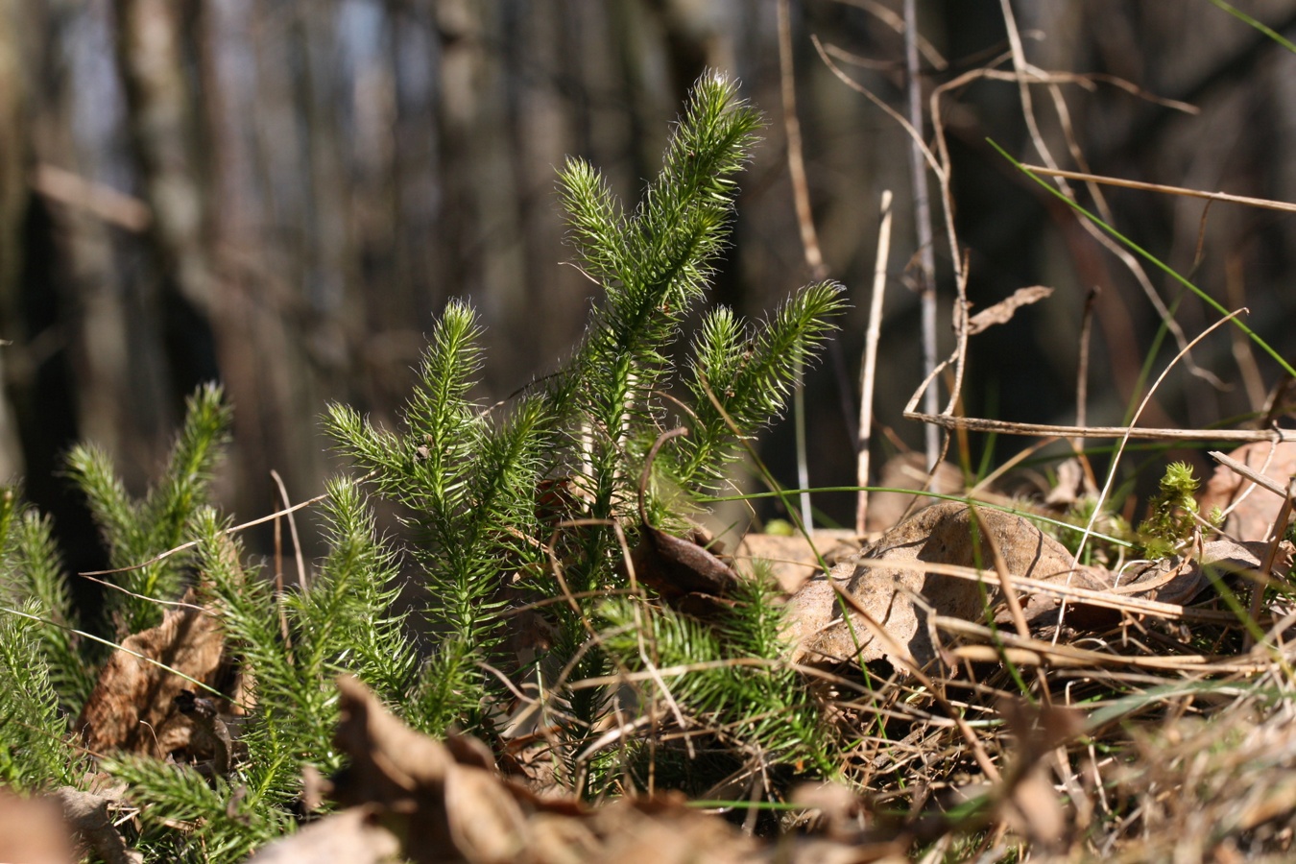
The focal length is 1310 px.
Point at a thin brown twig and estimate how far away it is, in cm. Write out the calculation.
Pixel: (871, 363)
Opposite edges: (858, 534), (887, 189)
Size in pixels = √((887 - 858)² + (534 - 189)²) = 346 px
Actual size ≈ 8.2 cm
Depth = focal length × actual size / size in pixels = 1310 × 8.2 / 346 = 31.0 cm
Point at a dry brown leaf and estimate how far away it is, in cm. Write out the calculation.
Pixel: (919, 587)
Opposite edges: (787, 636), (1051, 538)
Size in pixels = √((1051 - 787)² + (636 - 538)²) = 282 px
Actual size ≈ 5.5 cm
Depth = focal length × actual size / size in pixels = 1310 × 5.5 / 282 = 25.5 cm
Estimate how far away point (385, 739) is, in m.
0.19
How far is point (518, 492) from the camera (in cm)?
23.9
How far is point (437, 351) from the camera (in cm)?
23.7
